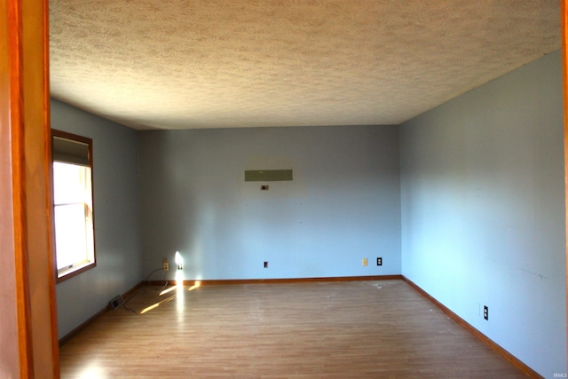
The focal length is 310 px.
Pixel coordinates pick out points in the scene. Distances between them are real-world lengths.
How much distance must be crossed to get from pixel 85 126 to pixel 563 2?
4.10 metres

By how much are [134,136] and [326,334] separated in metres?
3.96

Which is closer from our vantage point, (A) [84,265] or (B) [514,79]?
(B) [514,79]

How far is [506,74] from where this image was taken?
2592mm

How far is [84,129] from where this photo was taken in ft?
11.7

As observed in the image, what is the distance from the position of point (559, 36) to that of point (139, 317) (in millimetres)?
4579

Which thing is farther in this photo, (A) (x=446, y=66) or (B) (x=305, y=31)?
(A) (x=446, y=66)

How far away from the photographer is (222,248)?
4.96m

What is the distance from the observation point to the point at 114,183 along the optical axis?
13.8 ft

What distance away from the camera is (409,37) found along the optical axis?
1.86 meters

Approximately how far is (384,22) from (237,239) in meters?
3.92

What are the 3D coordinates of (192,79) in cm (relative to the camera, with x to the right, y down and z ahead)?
(-75, -90, 254)

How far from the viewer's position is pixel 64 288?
3123 millimetres

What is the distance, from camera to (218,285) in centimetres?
492

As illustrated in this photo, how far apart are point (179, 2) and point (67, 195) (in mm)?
2840

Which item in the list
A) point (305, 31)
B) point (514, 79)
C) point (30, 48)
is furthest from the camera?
point (514, 79)

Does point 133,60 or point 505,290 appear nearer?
point 133,60

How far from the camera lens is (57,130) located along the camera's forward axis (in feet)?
10.0

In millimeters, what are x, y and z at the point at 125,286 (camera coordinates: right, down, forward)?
(-2250, 1374, 4418)

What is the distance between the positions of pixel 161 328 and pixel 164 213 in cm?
200

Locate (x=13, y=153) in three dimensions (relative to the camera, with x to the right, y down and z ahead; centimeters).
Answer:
(-56, -8, 64)

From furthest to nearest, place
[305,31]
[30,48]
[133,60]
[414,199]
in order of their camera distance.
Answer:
[414,199]
[133,60]
[305,31]
[30,48]

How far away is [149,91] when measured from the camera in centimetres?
286
